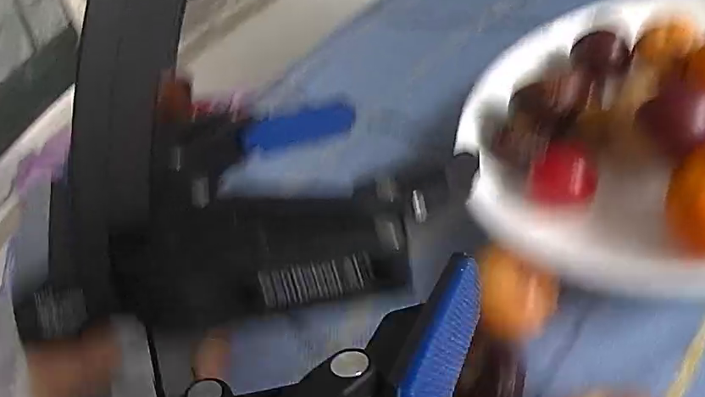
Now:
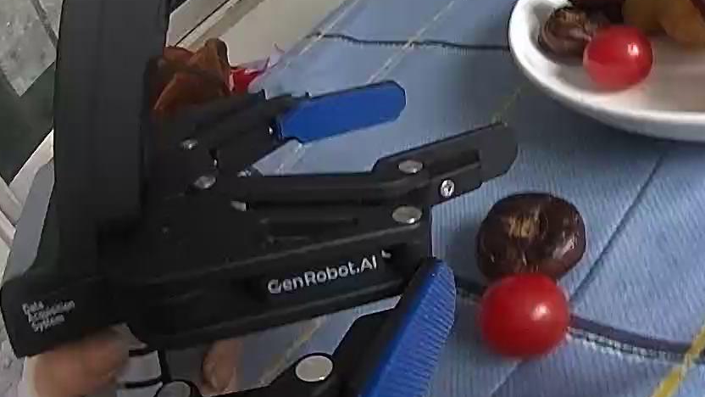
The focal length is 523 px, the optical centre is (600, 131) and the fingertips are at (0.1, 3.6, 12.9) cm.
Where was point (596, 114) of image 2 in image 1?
[532, 252]
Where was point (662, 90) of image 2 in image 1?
[605, 218]
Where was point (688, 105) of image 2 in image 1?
[628, 243]
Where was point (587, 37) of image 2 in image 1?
[534, 152]
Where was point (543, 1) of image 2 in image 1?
[492, 100]
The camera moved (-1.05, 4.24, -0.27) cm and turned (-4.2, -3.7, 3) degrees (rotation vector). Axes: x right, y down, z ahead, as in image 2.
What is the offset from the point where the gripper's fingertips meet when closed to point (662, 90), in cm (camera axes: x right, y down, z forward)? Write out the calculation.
In image 1: (605, 218)
Lens distortion: small
Without the rotation = (605, 218) rotated by (4.2, 3.7, -3) degrees = (642, 178)
Shift in y = 178 - 90 = 88 px
Pixels from centre = 178 - 131 = 47 px
Depth = (focal length * move down - pixels from centre * move ahead) / shift = (523 * 4.24 - 47 * (-0.27)) / 88 = (2217.52 - (-12.69)) / 88 = 2230.21 / 88 = 25.3 cm
Right of the camera = (x - centre x) * depth / focal length = (662 - 600) * 25.3 / 523 = 3.0 cm
Down from the camera = (y - centre y) * depth / focal length = (90 - 131) * 25.3 / 523 = -2.0 cm
Offset = (right, down, depth) - fingertips = (3.0, -2.0, 25.3) - (0.1, 3.6, 12.9) = (2.9, -5.6, 12.4) cm
If I closed now, would that point be between the fingertips? no
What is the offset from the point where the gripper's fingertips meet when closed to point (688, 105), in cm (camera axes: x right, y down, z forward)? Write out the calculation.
In image 1: (628, 243)
Lens distortion: small
Without the rotation = (628, 243) rotated by (4.2, 3.7, -3) degrees = (666, 202)
Shift in y = 202 - 105 = 97 px
Pixels from centre = 202 - 131 = 71 px
Depth = (focal length * move down - pixels from centre * move ahead) / shift = (523 * 4.24 - 71 * (-0.27)) / 97 = (2217.52 - (-19.17)) / 97 = 2236.69 / 97 = 23.1 cm
Right of the camera = (x - centre x) * depth / focal length = (688 - 600) * 23.1 / 523 = 3.9 cm
Down from the camera = (y - centre y) * depth / focal length = (105 - 131) * 23.1 / 523 = -1.1 cm
Offset = (right, down, depth) - fingertips = (3.9, -1.1, 23.1) - (0.1, 3.6, 12.9) = (3.8, -4.7, 10.2) cm
If I closed now, would that point be between the fingertips? no
